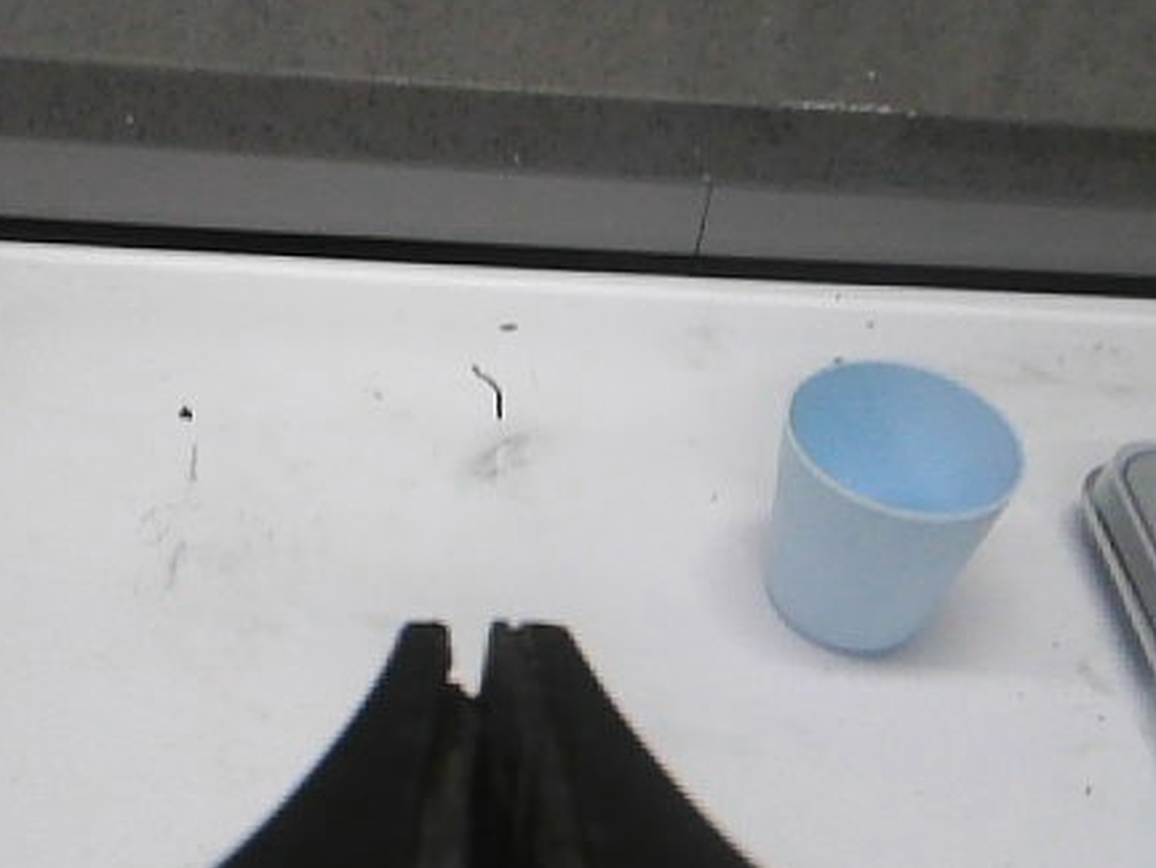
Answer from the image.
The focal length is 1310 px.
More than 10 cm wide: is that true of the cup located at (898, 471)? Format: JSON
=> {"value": false}
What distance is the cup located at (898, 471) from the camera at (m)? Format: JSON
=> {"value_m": 0.468}
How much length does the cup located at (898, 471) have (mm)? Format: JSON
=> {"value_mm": 100}
